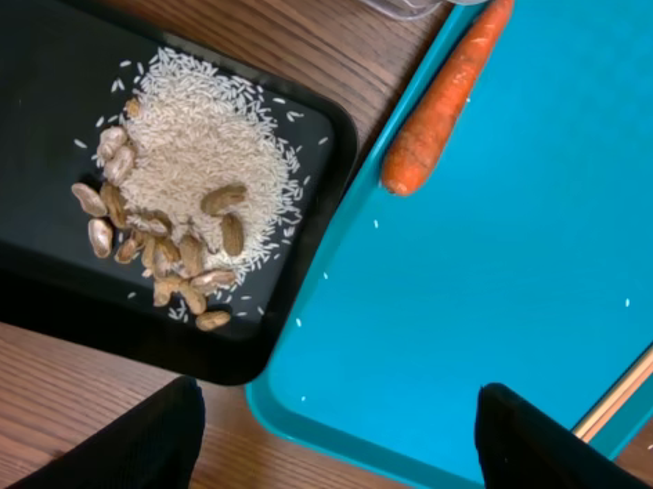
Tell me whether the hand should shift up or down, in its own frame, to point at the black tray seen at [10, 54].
up
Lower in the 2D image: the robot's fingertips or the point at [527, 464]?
The point at [527, 464].
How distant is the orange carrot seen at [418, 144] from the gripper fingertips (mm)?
190
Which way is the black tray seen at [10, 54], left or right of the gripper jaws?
left
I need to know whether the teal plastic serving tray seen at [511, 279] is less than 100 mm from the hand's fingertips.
No.
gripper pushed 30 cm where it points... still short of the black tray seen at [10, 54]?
No.
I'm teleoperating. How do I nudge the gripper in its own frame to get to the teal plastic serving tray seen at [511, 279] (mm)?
right by 120, down by 91, forward by 202
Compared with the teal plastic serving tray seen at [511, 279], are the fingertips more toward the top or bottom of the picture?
Bottom.
